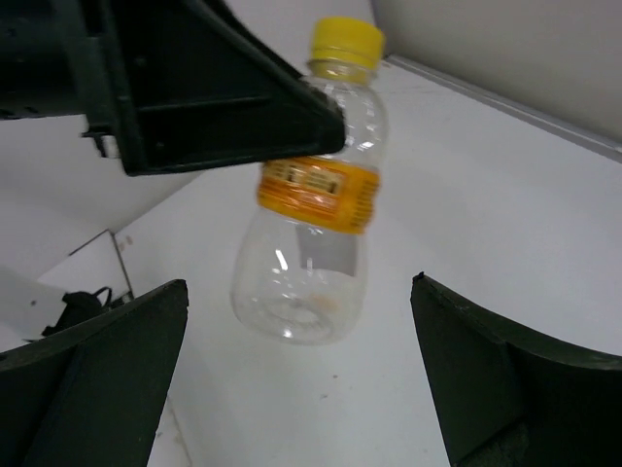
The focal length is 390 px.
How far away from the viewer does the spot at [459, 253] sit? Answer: Roughly 0.523 meters.
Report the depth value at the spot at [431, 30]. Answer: Roughly 0.757 meters.
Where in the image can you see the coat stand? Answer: No coat stand in this image.
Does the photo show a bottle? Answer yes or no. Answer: Yes.
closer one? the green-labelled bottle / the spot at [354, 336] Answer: Not found.
